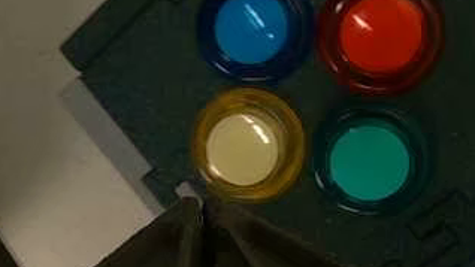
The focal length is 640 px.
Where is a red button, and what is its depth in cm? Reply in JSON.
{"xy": [380, 32], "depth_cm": 16.3}
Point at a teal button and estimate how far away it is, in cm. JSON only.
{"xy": [366, 161], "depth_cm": 16.6}
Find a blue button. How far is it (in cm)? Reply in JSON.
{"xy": [256, 27], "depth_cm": 17.3}
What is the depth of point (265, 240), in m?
0.096
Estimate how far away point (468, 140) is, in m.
0.165
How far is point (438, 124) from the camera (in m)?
0.167
